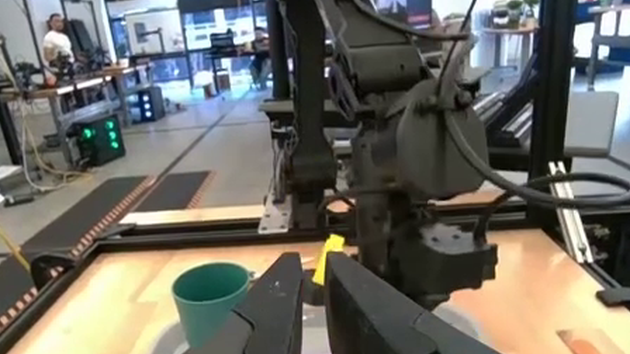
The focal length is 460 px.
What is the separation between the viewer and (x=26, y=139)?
15.046 feet

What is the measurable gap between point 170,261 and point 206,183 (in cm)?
319.6

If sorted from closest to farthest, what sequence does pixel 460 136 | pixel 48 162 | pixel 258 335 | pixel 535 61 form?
pixel 258 335
pixel 460 136
pixel 535 61
pixel 48 162

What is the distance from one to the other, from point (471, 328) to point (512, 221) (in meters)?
0.323

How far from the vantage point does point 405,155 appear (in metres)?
0.308

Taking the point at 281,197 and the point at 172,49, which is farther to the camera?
the point at 172,49

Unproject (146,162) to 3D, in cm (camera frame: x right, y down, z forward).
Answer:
(-179.4, -15.7, 471.8)

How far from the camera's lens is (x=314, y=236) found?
0.757 metres

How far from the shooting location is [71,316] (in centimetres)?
58.3

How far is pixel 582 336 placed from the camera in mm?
498

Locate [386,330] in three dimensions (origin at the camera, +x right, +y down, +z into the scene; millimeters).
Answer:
(10, 23, 68)

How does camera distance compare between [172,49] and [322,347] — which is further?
[172,49]

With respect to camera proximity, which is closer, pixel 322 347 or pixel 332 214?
pixel 322 347

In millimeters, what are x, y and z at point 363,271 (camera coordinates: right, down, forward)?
(10, 19, 93)

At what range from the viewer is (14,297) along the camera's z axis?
2.303m

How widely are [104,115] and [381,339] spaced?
5.444m

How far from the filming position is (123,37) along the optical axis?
18.913ft

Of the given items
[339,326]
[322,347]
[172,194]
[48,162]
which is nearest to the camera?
[339,326]

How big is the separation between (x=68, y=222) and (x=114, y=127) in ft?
6.607

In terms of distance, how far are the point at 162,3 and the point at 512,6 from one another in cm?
416.4

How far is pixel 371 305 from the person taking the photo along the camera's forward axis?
7.7 cm

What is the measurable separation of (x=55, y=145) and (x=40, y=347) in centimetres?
514.8

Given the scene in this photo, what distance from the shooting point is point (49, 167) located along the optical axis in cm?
445.8
